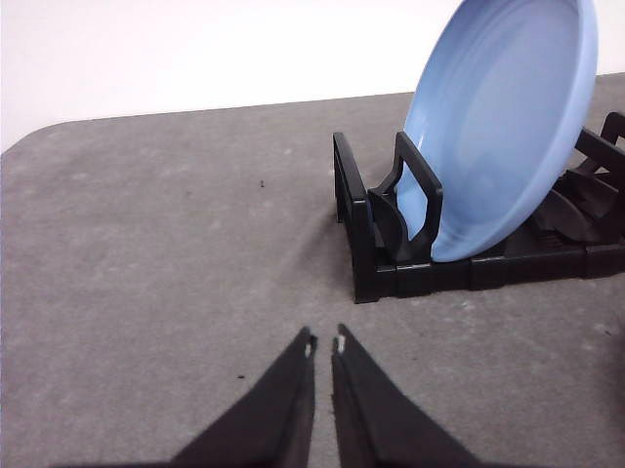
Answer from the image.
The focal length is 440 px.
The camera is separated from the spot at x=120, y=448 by twenty-two centimetres.
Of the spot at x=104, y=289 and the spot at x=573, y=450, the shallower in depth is the spot at x=573, y=450.
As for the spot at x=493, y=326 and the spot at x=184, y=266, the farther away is the spot at x=184, y=266.
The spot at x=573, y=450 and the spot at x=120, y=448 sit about twenty-two centimetres from each other.
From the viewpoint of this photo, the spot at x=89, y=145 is fifty-nine centimetres away.
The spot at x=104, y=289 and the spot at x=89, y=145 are thirty-four centimetres apart.
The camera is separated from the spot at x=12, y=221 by forty-three centimetres.
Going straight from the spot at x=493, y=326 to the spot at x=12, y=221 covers forty-four centimetres.
